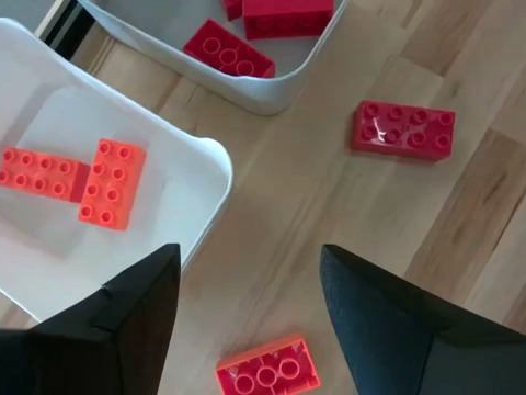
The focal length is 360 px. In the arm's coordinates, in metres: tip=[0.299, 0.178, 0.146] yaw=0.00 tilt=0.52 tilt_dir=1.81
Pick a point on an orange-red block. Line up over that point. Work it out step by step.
Orange-red block: pixel (267, 368)
Spot straight below the gripper: (266, 259)
Gap right in the image ≈ 0.000 m
Gap up in the image ≈ -0.071 m
Image right, in the arm's axes = (cos(yaw), sin(yaw)) = (cos(0.00), sin(0.00)) = (1.000, 0.000)
Image up, in the arm's axes = (-sin(yaw), cos(yaw)) = (0.000, 1.000)
Move = gap right × image right + gap up × image up = 0.000 × (1.000, 0.000) + (-0.071) × (0.000, 1.000) = (0.000, -0.071) m
New position = tip + move = (0.299, 0.178) + (0.000, -0.071) = (0.299, 0.107) m
Length of the move = √(0.000² + (-0.071)²) = 0.071 m
Lined up before moving (within 0.02 m)? 0.071 ≥ 0.02, so no
